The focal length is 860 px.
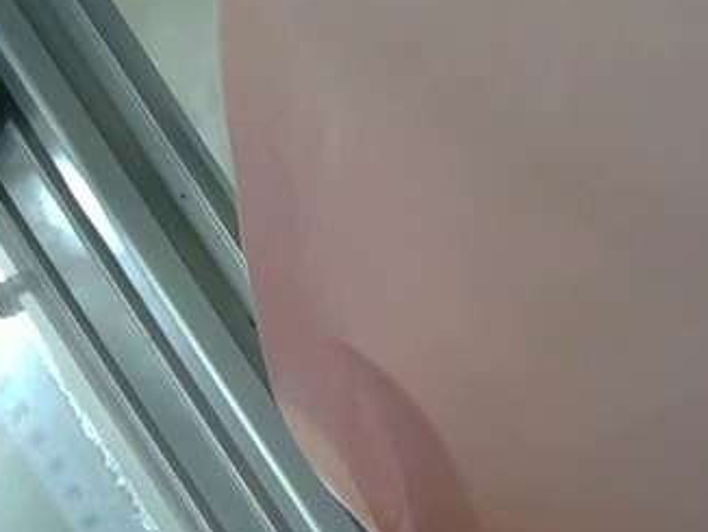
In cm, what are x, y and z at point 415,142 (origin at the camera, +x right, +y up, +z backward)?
(1.0, 2.0, -14.0)

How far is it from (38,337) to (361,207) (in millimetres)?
151

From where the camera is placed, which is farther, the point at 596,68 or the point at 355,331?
the point at 355,331

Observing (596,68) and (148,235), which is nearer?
(596,68)

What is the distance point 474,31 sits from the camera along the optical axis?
0.13m

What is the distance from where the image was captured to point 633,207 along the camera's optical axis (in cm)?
12.2

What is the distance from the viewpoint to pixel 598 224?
0.414 feet

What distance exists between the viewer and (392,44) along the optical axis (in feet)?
0.46

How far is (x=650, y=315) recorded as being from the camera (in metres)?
0.12

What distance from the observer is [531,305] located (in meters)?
0.14

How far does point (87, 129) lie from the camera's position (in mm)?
213

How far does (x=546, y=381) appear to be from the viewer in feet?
0.45

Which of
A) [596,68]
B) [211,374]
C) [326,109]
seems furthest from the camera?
[211,374]

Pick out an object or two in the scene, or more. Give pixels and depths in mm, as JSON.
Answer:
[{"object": "paper", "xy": [669, 140], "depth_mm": 115}]

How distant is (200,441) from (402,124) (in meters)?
0.12

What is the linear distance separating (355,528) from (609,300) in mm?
98

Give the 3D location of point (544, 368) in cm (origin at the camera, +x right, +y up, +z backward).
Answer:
(3.1, -1.7, -13.7)

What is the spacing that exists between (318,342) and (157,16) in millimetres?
76
